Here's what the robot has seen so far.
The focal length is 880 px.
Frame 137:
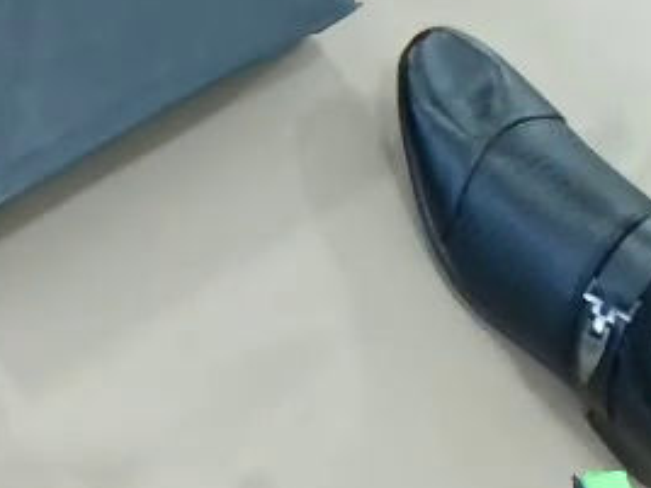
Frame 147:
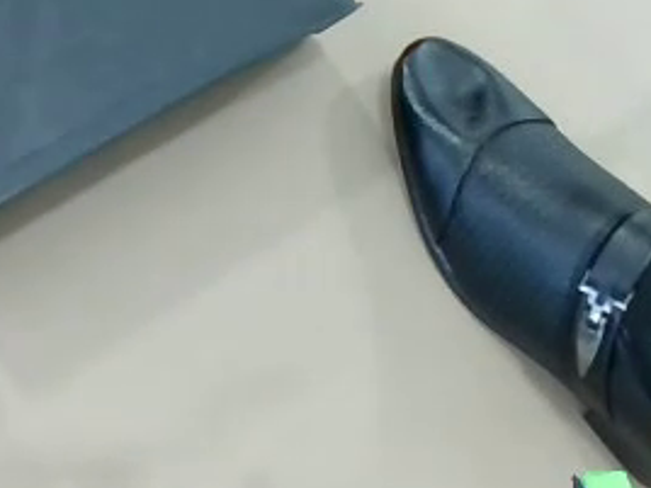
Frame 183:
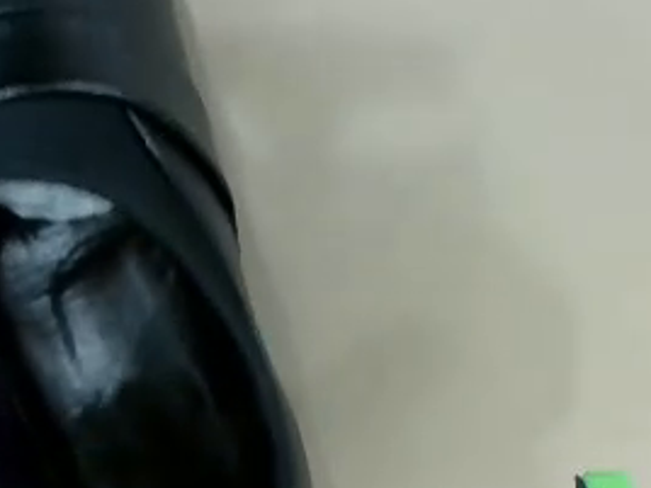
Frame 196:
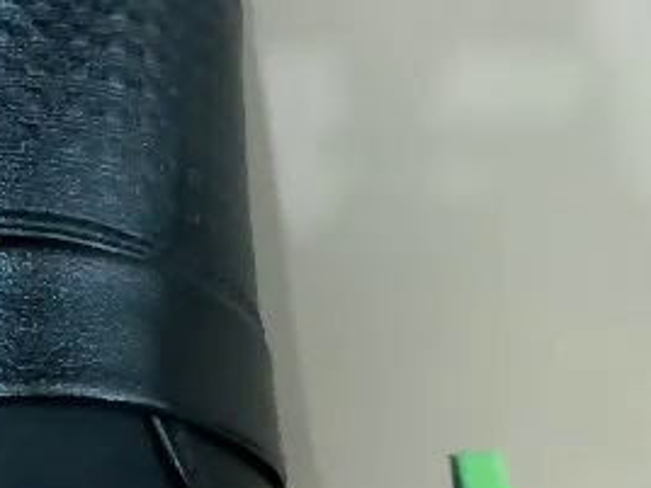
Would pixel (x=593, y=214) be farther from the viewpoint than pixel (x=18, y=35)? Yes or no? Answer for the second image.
Yes
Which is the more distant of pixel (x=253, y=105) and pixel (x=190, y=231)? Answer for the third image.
Pixel (x=253, y=105) is further away.
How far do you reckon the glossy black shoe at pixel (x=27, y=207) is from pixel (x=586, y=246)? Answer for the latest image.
Roughly 0.12 metres.
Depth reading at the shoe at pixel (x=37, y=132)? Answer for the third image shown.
It's roughly 0.15 metres from the lens.
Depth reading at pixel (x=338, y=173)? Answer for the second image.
Around 0.44 metres.
